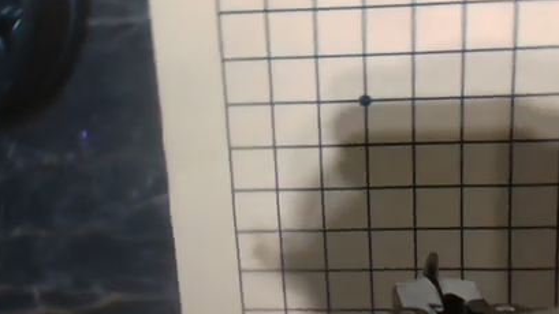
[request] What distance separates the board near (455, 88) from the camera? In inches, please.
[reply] Maybe 11.7 in.
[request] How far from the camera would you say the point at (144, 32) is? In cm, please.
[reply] The camera is 31.7 cm from the point at (144, 32).
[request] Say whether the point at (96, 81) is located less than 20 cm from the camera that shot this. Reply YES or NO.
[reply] NO
